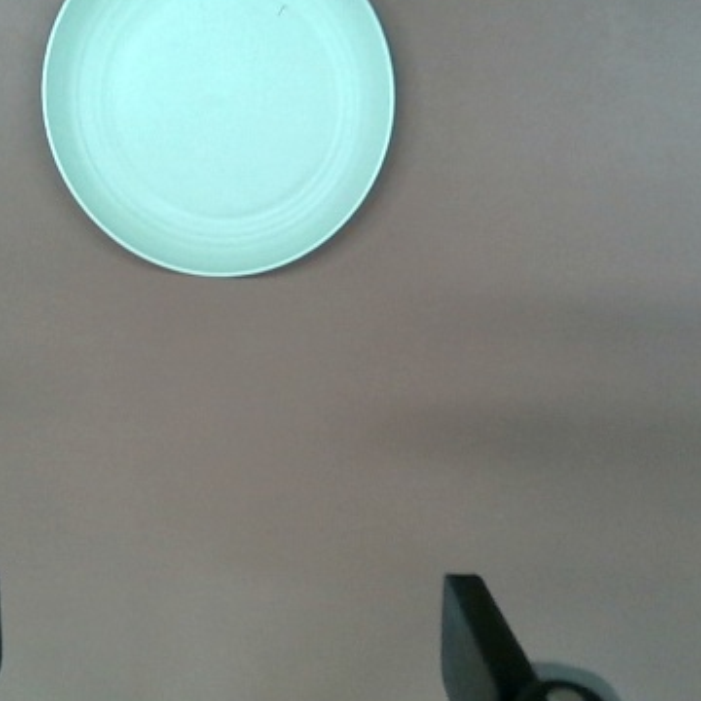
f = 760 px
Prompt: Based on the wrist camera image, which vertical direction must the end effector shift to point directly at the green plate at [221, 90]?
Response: Up.

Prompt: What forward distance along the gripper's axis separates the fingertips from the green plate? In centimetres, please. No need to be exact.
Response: 36 centimetres.

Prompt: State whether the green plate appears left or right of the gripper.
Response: Left.

